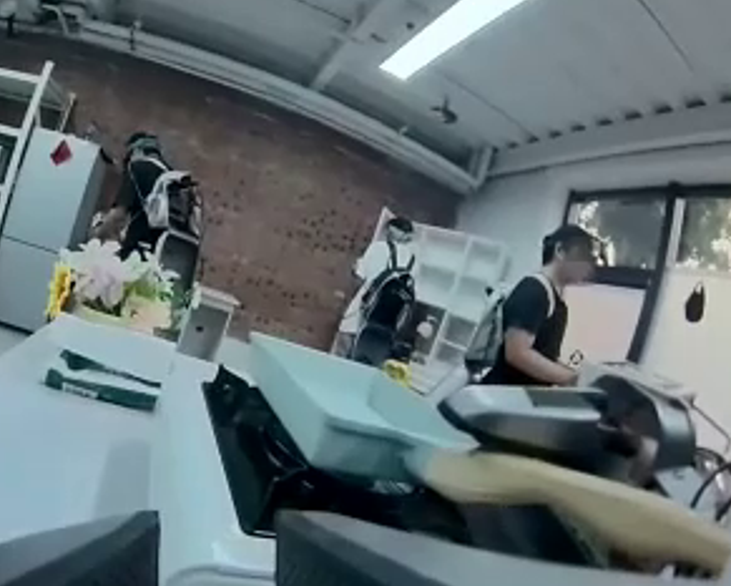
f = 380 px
From the camera, how far is pixel (x=157, y=104) in cm? Tell me briefly. Answer: Close to 279 centimeters.
Pick the nearer of pixel (x=478, y=119) and pixel (x=11, y=443). Answer in a sentence. Answer: The closer one is pixel (x=11, y=443).
Less than 180 centimeters between the lens and pixel (x=458, y=338)? Answer: no
Give me the range from the camera to pixel (x=272, y=111). I need it in cm. Tell me briefly. Answer: 329 centimeters or so.
I want to know how far pixel (x=458, y=338) is from pixel (x=272, y=111). I need it in cm. Tell me briefly. Answer: Looks like 257 centimeters.
From the camera, how far is pixel (x=204, y=167) in cm? Tell me briefly. Answer: Estimated at 304 centimeters.
how far is it pixel (x=204, y=167) to pixel (x=157, y=104)
I need it in cm. Answer in a sentence. Answer: I get 71 centimeters.
distance camera pixel (x=64, y=164)
I need it in cm. Tell me briefly. Answer: Somewhere near 201 centimeters.
